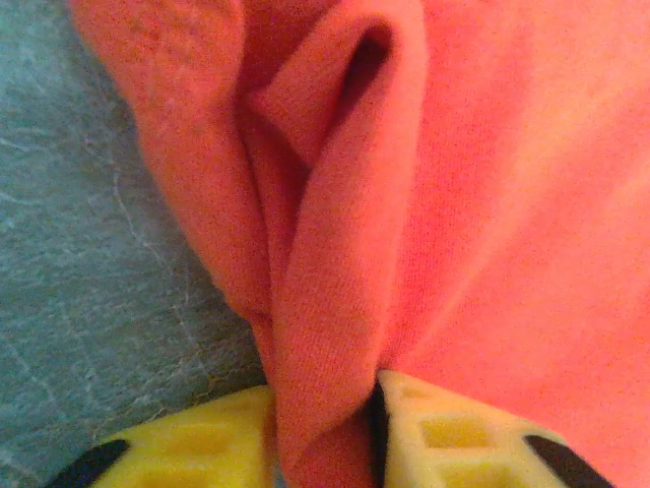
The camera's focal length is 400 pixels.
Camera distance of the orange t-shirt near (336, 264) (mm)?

About 75 millimeters from the camera.

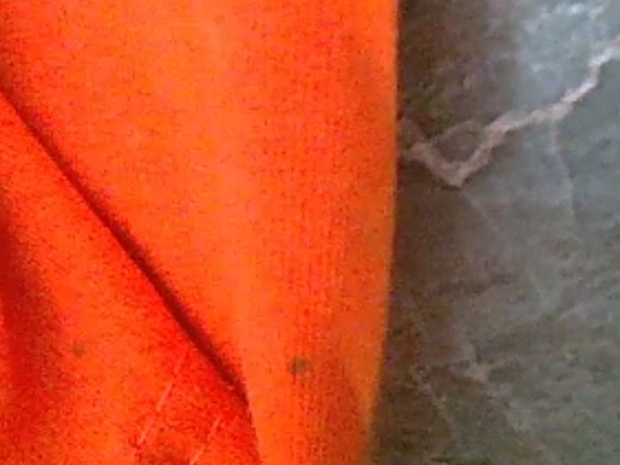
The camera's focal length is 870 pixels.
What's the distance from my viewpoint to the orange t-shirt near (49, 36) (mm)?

Somewhere near 81 millimeters.

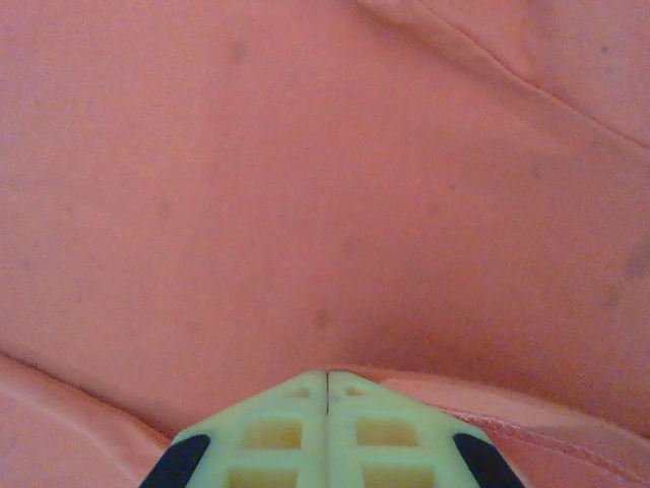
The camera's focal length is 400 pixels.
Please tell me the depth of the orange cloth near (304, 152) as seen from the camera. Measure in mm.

Somewhere near 144 millimeters.

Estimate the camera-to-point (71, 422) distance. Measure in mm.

Its depth is about 176 millimeters.

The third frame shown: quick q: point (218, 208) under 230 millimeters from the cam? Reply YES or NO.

YES

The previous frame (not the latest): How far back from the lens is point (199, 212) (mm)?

Roughly 79 millimeters from the viewpoint.

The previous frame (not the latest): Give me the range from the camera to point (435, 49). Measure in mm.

About 66 millimeters from the camera.

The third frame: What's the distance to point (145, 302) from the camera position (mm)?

163 millimeters or so.

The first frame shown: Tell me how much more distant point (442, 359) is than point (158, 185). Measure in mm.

Estimated 33 millimeters.

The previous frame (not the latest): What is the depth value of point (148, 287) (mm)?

Depth: 88 millimeters.

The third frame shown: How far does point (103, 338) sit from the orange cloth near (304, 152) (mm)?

The distance is about 118 millimeters.

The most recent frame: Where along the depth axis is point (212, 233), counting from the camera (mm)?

The camera is 154 millimeters from point (212, 233).

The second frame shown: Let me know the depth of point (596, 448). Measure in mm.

74 millimeters.

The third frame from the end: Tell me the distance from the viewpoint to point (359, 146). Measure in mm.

Close to 73 millimeters.

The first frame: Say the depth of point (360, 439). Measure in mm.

Depth: 88 millimeters.

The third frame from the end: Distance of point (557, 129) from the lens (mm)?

Somewhere near 110 millimeters.

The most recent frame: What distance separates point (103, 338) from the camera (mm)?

Somewhere near 169 millimeters.

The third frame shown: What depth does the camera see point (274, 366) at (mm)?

Close to 152 millimeters.

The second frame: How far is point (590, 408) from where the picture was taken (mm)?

Roughly 72 millimeters from the viewpoint.

